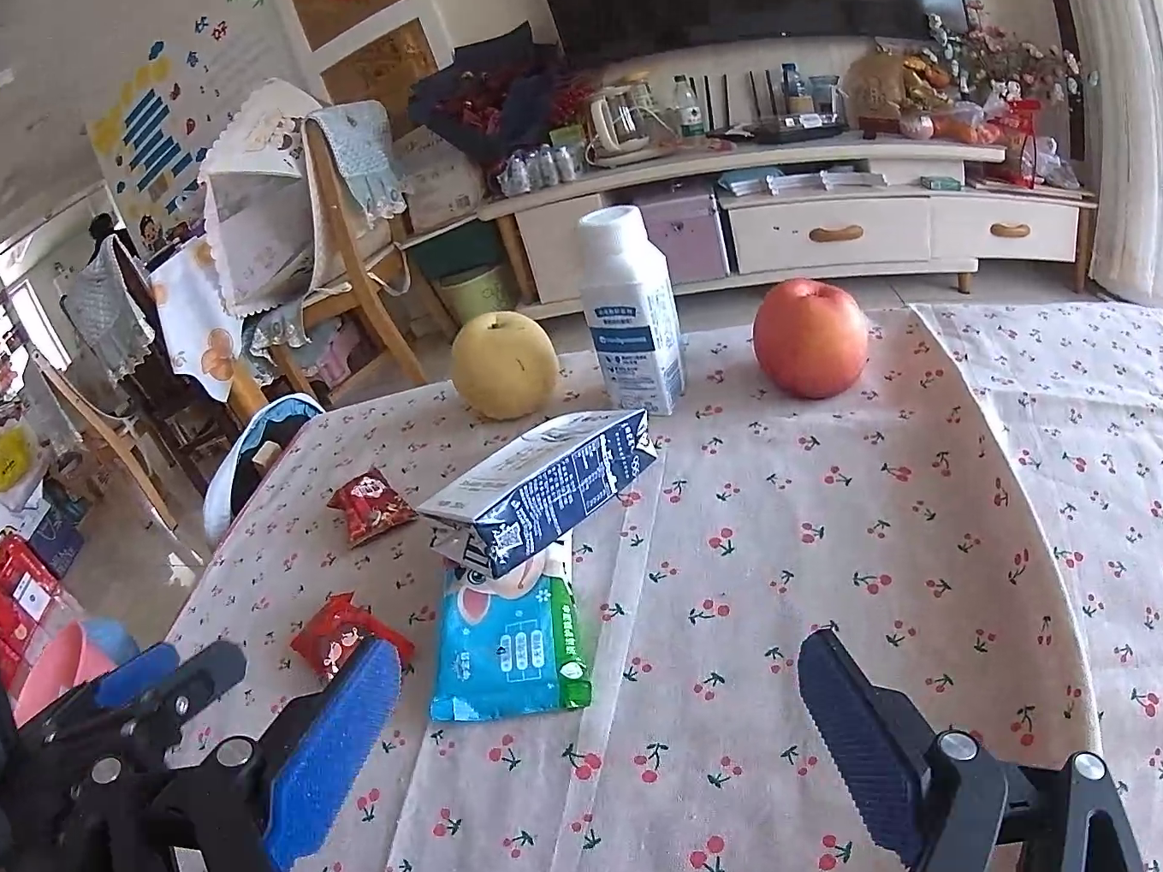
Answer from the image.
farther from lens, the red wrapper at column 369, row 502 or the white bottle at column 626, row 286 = The red wrapper
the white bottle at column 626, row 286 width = 2.2 inches
